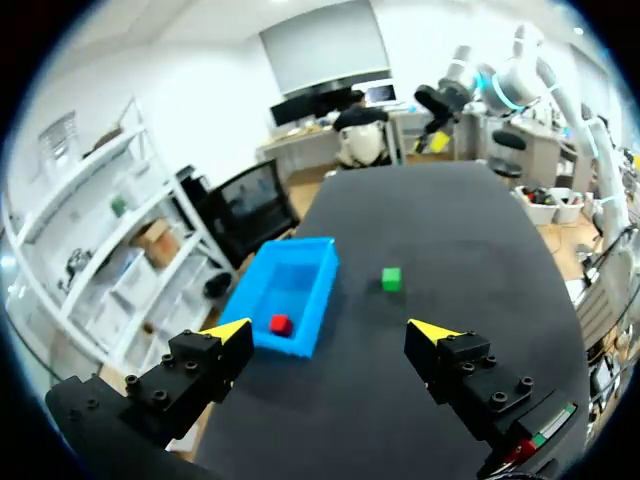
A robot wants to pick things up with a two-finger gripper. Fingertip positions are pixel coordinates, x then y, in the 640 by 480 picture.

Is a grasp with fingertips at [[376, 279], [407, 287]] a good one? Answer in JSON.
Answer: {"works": true}

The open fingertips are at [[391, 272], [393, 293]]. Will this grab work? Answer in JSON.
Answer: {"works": true}

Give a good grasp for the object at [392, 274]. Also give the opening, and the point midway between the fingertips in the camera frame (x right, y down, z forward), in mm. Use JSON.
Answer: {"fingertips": [[378, 283], [405, 282]], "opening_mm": 52, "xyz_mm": [117, 70, 377]}

